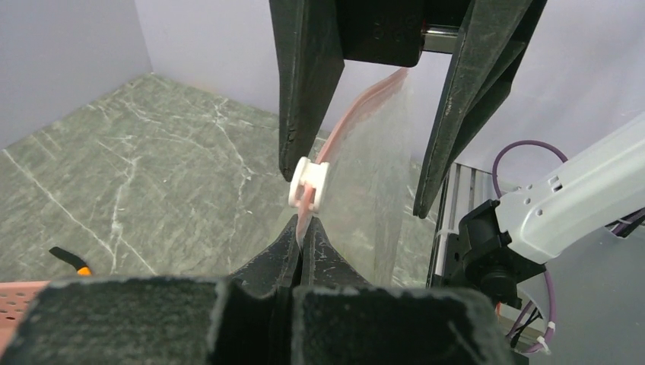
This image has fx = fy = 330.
From the surface at 233,223 to the surface at 119,71 it is 47.6 centimetres.
distance from the surface at 429,130 to the surface at 520,128 is roughly 15.3 centimetres
As the crow flies, the surface at 251,196 to the surface at 595,195 is 43.1 centimetres.
Out of the surface at 119,71 and the surface at 233,223, closest to the camera is the surface at 233,223.
The range from the camera to the surface at 429,130 is 62.4 centimetres.
Looking through the camera, the surface at 595,195 is about 27.3 centimetres away.
In camera coordinates, the surface at 251,196 has a depth of 53.1 centimetres.
From the lens, the surface at 520,128 is about 56.8 centimetres away.
